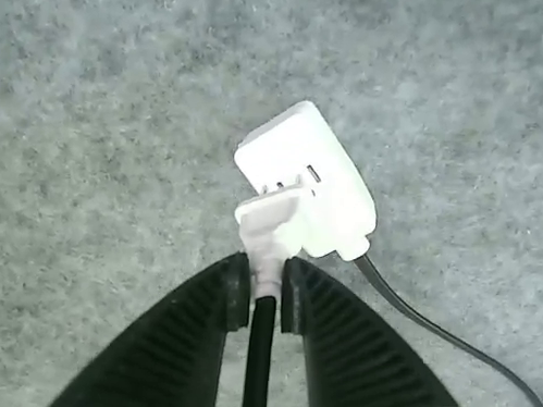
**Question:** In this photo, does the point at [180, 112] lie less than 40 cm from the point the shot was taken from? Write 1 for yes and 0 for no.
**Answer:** 1

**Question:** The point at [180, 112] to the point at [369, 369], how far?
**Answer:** 12.0 cm.

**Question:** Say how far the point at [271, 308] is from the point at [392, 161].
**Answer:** 7.5 cm.

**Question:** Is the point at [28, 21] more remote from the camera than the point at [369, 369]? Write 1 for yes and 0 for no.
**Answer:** 1

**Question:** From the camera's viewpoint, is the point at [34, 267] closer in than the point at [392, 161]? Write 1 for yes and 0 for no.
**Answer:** 0

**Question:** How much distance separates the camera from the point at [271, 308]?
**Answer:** 12.8 cm.

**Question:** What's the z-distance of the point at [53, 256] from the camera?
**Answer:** 21.8 cm.

